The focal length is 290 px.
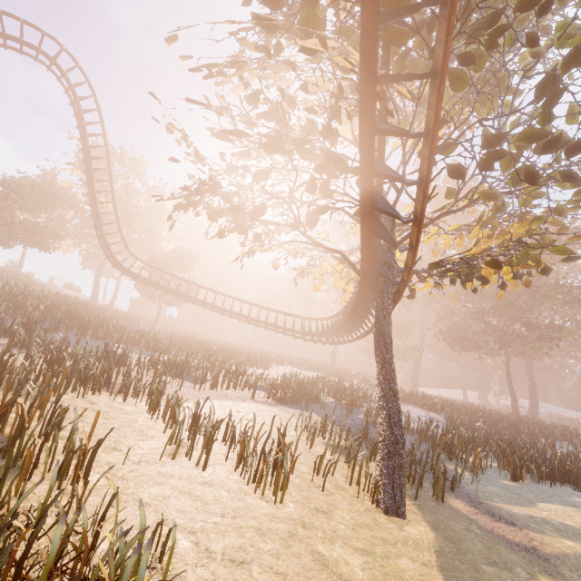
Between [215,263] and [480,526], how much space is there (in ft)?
199

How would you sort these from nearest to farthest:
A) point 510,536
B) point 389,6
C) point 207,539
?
point 207,539 < point 389,6 < point 510,536

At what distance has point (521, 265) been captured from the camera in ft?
31.1

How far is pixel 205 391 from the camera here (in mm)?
14070

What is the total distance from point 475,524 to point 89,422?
10.9m

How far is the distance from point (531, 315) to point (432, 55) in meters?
52.3

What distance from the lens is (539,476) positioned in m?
14.3

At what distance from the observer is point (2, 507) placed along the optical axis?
4098 millimetres

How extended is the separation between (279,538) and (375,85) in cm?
895

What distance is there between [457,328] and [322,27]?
151 ft

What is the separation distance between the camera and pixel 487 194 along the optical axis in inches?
348

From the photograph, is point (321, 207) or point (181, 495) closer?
point (181, 495)

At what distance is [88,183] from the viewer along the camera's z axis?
24828mm

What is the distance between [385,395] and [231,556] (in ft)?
17.8

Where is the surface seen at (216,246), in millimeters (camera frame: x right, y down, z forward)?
(-17733, -10553, 69625)

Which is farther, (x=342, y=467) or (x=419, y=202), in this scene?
(x=342, y=467)

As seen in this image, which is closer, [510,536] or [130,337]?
[510,536]

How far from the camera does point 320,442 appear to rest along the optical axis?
11.1 metres

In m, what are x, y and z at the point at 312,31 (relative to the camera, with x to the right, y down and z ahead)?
(0.49, -5.71, 6.39)

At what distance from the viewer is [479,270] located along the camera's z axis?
1400 cm

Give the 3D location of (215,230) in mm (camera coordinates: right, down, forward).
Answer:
(-17193, -13858, 66688)

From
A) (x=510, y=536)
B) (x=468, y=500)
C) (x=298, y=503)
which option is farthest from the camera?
(x=468, y=500)

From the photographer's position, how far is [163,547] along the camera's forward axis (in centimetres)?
427
